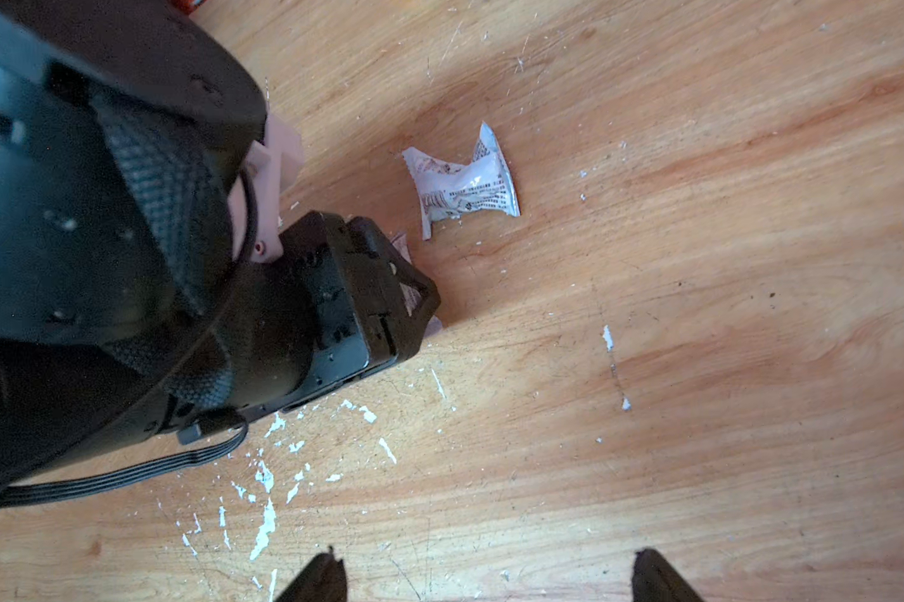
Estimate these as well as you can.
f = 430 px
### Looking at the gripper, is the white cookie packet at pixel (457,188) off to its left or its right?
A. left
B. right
A. left

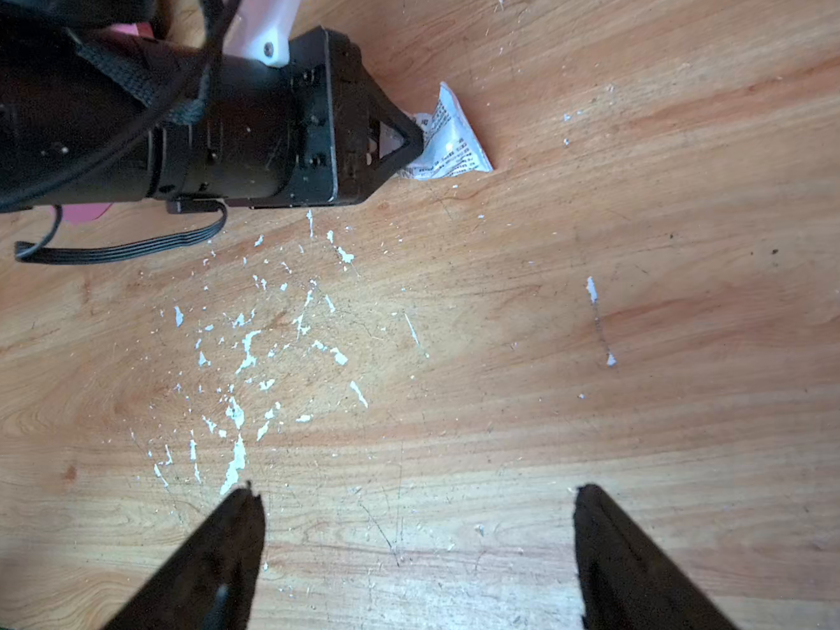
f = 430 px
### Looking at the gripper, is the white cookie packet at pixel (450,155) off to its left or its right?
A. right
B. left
A. right

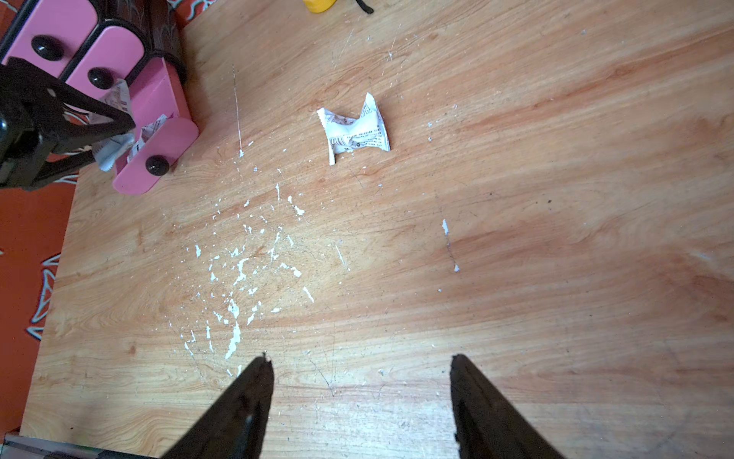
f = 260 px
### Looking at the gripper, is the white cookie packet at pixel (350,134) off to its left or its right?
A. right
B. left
B. left

